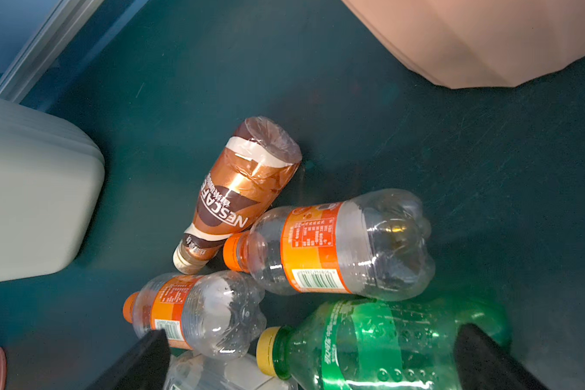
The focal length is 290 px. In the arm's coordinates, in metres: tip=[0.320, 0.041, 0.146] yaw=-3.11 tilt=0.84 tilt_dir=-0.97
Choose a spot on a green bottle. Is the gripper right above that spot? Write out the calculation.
Green bottle: at (367, 355)
Spot straight below the gripper: (377, 300)
Gap right in the image ≈ -0.004 m
Gap up in the image ≈ -0.025 m
Image right, in the arm's axes = (cos(yaw), sin(yaw)) = (cos(-3.11), sin(-3.11)) = (-1.000, -0.032)
Image up, in the arm's axes = (-sin(yaw), cos(yaw)) = (0.032, -1.000)
Move = gap right · image right + gap up · image up = -0.004 · (-1.000, -0.032) + (-0.025) · (0.032, -1.000) = (0.003, 0.025) m
Goal = tip + move = (0.320, 0.041) + (0.003, 0.025) = (0.323, 0.066) m
Distance to move = √(0.003² + 0.025²) = 0.025 m
Lined up (within 0.02 m)? 0.025 ≥ 0.02, so no
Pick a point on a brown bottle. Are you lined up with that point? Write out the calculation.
Brown bottle: at (254, 167)
Spot straight below the gripper: (377, 300)
Gap right in the image ≈ -0.081 m
Gap up in the image ≈ 0.084 m
Image right, in the arm's axes = (cos(yaw), sin(yaw)) = (cos(-3.11), sin(-3.11)) = (-1.000, -0.032)
Image up, in the arm's axes = (-sin(yaw), cos(yaw)) = (0.032, -1.000)
Move = gap right · image right + gap up · image up = -0.081 · (-1.000, -0.032) + 0.084 · (0.032, -1.000) = (0.084, -0.081) m
Goal = tip + move = (0.320, 0.041) + (0.084, -0.081) = (0.404, -0.040) m
Distance to move = √(0.084² + (-0.081)²) = 0.117 m
Lined up (within 0.02 m)? 0.117 ≥ 0.02, so no
